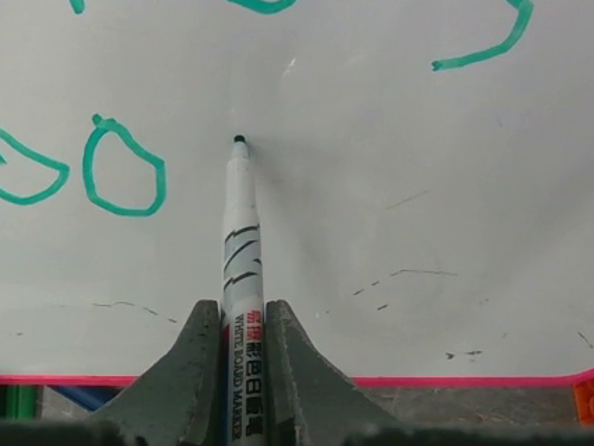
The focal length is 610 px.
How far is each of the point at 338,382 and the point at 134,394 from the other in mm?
31

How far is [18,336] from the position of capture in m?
0.237

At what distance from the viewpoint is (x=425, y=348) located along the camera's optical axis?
0.837 ft

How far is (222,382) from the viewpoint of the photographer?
11.1 centimetres

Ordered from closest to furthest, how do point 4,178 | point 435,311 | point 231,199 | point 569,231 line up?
1. point 231,199
2. point 4,178
3. point 569,231
4. point 435,311

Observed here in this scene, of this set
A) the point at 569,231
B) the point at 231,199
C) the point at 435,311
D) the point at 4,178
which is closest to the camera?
the point at 231,199

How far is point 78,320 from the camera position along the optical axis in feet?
0.764

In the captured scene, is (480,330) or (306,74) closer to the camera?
(306,74)

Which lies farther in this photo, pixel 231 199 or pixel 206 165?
pixel 206 165

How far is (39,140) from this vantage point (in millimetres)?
178

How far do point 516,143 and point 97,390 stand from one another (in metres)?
0.210

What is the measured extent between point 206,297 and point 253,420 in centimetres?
12.9

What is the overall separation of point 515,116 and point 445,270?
6.5 centimetres

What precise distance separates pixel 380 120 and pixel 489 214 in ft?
0.181

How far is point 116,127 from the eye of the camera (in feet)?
0.578

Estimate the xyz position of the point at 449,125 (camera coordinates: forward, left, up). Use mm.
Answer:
(182, -44, 29)

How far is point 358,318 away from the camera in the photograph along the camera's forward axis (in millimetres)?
240

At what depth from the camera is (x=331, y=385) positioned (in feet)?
0.305

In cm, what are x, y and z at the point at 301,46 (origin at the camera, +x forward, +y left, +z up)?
(16.3, -0.1, 4.7)

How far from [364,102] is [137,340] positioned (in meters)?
0.136

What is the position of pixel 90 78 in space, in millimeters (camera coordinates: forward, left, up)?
(165, 58, 40)

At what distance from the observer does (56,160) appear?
18.2cm

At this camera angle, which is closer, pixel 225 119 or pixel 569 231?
pixel 225 119
